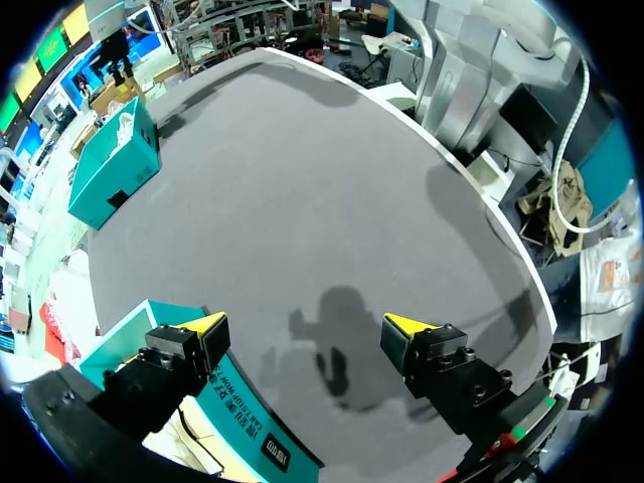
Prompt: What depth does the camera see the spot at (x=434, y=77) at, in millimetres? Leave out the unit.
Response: 511

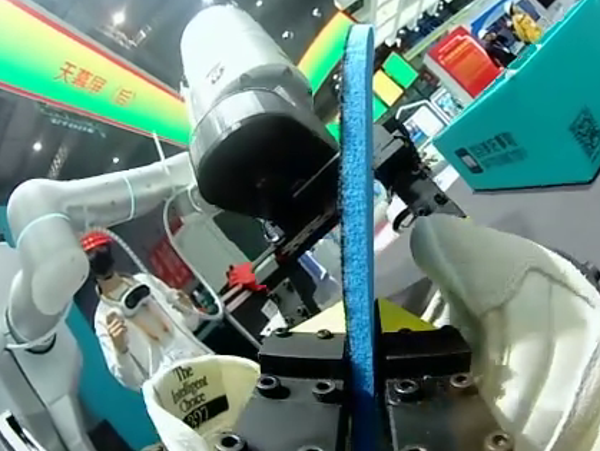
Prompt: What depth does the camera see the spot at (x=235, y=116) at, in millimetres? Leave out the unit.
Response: 135

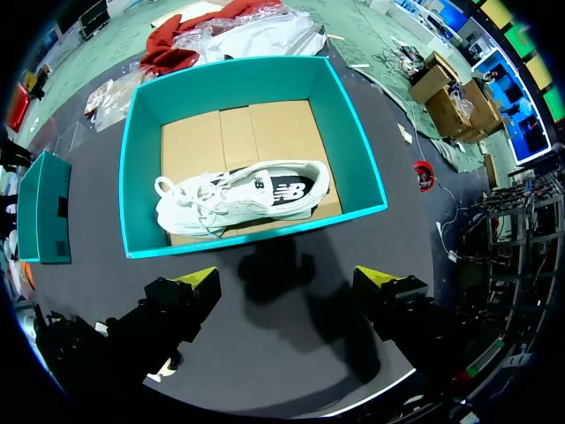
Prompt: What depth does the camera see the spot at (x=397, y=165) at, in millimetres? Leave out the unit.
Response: 423

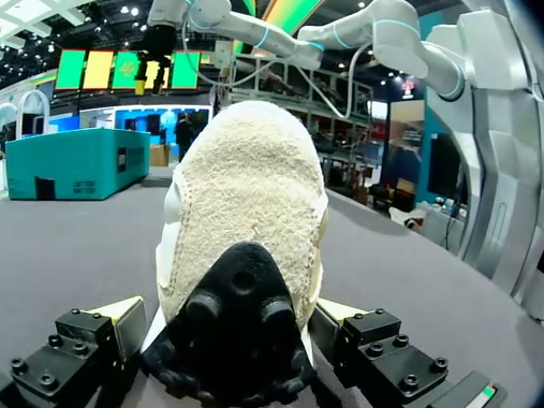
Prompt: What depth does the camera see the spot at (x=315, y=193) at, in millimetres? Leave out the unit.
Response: 69

